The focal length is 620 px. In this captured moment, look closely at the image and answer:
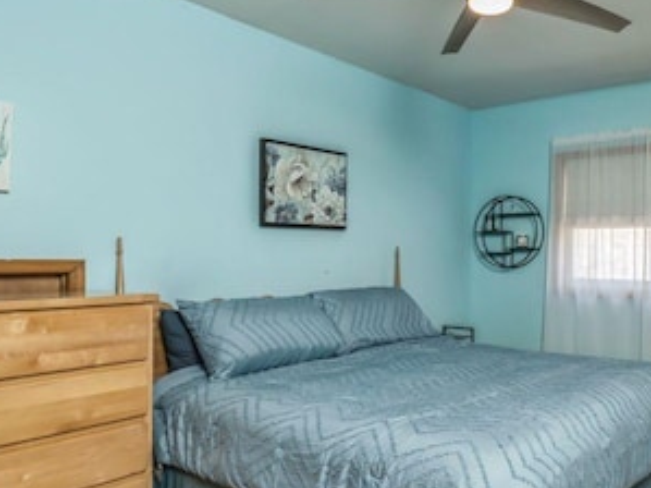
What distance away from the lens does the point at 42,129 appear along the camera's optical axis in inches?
117

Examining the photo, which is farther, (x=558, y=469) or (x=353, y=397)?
(x=353, y=397)

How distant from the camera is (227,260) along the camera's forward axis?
359 cm

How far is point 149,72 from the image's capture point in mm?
3323

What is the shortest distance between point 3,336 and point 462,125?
3.87 metres

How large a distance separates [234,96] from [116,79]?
2.11 feet

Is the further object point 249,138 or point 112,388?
point 249,138

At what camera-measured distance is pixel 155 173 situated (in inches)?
130

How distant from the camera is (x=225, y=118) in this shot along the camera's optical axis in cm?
362

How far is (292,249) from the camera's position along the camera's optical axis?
392cm

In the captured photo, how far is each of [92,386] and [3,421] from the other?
29 centimetres

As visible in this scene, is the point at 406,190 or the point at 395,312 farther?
the point at 406,190

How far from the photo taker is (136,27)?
3.29 meters

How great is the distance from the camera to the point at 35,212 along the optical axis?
2926 mm

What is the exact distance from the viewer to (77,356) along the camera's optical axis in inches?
95.4

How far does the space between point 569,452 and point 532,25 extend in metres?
2.45

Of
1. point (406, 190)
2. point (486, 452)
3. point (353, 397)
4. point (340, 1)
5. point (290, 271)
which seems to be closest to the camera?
point (486, 452)

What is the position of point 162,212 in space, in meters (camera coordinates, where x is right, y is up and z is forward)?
(-0.76, 0.14, 3.33)

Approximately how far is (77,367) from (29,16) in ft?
4.88

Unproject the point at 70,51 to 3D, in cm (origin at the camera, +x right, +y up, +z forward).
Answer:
(-104, 80, 307)

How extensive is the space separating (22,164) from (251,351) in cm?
118

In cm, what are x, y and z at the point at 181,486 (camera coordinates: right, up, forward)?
(-56, -99, 261)

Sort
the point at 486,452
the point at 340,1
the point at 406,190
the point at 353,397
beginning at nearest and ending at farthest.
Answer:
the point at 486,452 → the point at 353,397 → the point at 340,1 → the point at 406,190
